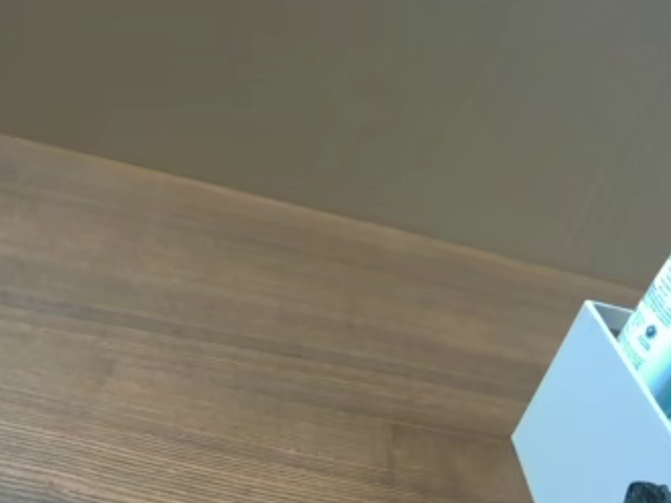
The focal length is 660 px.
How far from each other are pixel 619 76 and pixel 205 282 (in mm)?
379

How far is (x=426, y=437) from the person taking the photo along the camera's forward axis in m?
0.382

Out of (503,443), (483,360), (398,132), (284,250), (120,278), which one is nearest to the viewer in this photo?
(503,443)

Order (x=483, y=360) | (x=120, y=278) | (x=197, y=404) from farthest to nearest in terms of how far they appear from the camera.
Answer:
(x=483, y=360), (x=120, y=278), (x=197, y=404)

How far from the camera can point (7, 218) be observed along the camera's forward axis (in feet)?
1.547

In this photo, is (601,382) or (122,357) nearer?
(601,382)

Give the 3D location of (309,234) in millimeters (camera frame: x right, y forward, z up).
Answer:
(-24, 578, 15)

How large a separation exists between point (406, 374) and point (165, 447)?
17.2 cm

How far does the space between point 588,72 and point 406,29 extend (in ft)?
0.510

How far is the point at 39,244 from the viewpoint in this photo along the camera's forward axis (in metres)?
0.451

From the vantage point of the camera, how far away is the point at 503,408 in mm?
427

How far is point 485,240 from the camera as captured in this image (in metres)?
0.639

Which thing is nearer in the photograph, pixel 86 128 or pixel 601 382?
pixel 601 382

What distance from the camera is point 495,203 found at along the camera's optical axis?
61.9 centimetres

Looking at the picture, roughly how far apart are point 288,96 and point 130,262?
208 mm

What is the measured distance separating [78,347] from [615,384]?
285mm

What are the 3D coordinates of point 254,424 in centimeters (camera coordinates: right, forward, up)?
(-4.4, 35.4, -9.5)

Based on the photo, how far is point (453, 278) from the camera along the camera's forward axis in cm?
57.5

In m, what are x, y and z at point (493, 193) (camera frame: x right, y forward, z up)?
(0.144, 0.615, 0.052)

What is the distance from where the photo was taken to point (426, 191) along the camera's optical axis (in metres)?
0.614

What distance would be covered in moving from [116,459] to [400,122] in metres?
0.383

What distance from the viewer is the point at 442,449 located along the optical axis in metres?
0.377

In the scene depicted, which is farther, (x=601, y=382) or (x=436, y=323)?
(x=436, y=323)
